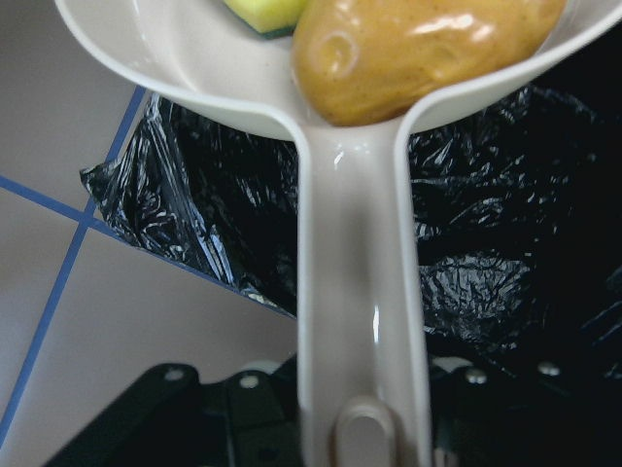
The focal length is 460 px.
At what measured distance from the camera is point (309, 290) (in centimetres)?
12.2

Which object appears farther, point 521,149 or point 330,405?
point 521,149

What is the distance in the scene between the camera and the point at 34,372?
0.40 meters

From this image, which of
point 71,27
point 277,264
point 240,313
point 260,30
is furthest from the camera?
point 240,313

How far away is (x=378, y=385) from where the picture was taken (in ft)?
0.41

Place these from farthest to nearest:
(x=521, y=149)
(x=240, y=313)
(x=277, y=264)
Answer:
(x=240, y=313) > (x=521, y=149) > (x=277, y=264)

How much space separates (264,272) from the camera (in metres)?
0.27

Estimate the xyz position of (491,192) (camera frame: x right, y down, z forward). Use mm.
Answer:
(128, -30, 338)

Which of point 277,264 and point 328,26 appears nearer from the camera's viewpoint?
point 328,26

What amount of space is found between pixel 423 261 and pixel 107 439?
0.28m

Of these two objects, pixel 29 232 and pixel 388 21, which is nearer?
pixel 388 21

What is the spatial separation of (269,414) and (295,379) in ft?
0.07

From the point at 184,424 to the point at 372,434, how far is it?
0.155 ft

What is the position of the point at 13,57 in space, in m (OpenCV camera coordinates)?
(-0.286, -0.163, 0.422)

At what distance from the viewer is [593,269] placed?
1.004 ft

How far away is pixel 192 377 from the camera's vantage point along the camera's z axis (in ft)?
0.35

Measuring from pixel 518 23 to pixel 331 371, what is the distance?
12.6 cm

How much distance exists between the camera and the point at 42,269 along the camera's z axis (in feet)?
1.32

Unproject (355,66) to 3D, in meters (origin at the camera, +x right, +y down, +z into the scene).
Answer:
(0.013, -0.058, 0.160)

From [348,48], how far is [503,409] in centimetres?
12.3

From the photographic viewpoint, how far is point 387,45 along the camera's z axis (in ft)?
0.51

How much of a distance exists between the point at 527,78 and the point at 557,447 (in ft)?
0.32

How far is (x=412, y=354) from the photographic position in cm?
11.8
